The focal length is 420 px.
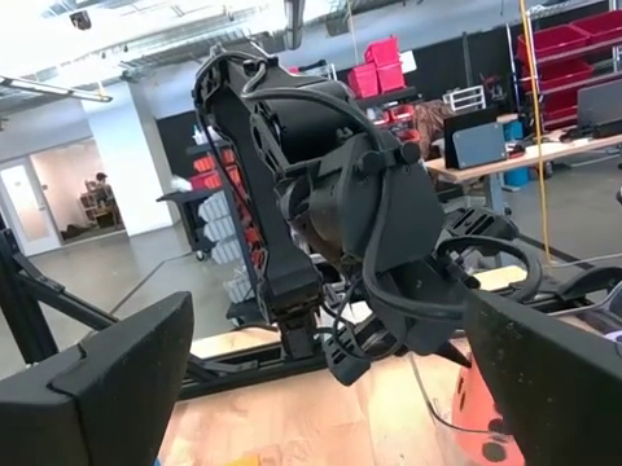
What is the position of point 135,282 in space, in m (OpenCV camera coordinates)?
(-1.615, 0.459, 3.738)

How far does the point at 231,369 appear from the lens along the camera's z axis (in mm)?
591

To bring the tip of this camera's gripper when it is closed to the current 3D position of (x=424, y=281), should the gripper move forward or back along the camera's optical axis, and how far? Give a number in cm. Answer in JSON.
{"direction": "forward", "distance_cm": 16.4}

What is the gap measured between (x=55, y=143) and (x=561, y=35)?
217.05 inches

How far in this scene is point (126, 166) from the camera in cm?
489.0

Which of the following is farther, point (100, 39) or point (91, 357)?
point (100, 39)

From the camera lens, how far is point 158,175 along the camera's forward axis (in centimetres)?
494.4

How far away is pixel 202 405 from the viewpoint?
56.1 centimetres

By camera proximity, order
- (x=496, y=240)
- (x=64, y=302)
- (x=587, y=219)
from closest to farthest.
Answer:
(x=496, y=240)
(x=64, y=302)
(x=587, y=219)

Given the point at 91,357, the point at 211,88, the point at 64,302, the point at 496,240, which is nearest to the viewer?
the point at 91,357

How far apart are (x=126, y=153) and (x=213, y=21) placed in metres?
1.817

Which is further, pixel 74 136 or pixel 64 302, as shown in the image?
pixel 74 136

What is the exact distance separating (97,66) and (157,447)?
543.4 centimetres

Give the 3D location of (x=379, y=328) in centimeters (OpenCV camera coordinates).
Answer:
(5.3, 7.6, 33.6)

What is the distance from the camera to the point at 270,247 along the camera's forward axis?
0.537m

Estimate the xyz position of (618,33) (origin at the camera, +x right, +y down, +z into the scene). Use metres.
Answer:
(2.873, -1.875, 4.059)

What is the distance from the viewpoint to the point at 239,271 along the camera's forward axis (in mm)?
2769

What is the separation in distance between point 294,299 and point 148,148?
488.2 centimetres

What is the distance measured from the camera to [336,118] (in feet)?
0.969

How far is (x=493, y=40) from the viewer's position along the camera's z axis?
461.1cm

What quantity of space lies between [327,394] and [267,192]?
0.266 meters

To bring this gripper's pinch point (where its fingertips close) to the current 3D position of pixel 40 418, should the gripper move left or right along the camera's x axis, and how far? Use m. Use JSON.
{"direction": "left", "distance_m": 0.038}

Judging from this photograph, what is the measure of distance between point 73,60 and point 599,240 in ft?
16.227

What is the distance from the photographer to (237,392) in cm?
57.3

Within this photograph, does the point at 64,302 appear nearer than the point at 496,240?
No

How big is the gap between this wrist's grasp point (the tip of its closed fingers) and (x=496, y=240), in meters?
0.239

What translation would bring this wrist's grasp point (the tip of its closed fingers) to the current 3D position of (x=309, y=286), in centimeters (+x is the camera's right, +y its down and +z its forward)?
(-0.8, 5.2, 44.3)
